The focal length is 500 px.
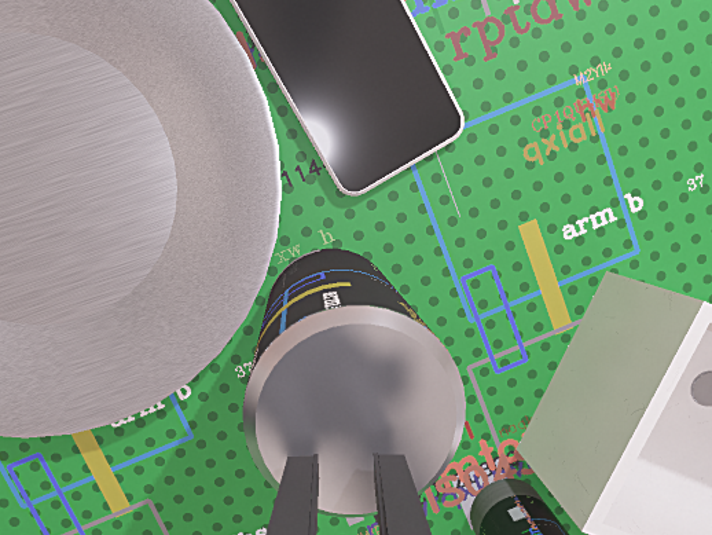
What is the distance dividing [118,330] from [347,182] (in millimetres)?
136

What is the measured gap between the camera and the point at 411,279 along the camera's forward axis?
0.266 meters

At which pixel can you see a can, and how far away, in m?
(349, 383), 0.142 m

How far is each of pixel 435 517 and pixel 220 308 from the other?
0.173 meters

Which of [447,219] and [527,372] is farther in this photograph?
[527,372]

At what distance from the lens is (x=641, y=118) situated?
0.264 m

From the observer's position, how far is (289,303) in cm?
17.0

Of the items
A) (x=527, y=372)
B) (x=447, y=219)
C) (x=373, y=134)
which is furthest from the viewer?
(x=527, y=372)

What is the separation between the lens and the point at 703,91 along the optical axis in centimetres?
26.5

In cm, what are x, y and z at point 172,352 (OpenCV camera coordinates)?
(-9.1, 4.2, 24.3)

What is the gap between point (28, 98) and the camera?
0.224 m

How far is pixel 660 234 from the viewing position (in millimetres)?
277

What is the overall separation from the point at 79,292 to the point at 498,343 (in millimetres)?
221

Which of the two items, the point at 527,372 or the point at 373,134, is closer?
the point at 373,134

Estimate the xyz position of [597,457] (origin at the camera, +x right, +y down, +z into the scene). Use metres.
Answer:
(0.108, 0.085, 0.234)

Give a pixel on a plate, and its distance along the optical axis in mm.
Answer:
(63,175), 232 mm

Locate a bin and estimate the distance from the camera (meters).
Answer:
(692,447), 0.300 meters

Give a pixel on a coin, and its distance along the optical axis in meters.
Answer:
(708, 388), 0.292 meters

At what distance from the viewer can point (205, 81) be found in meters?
0.223

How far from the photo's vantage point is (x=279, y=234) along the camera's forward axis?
0.832 feet

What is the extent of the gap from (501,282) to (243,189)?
144 millimetres

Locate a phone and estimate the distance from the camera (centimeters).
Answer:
(334,40), 23.2 centimeters
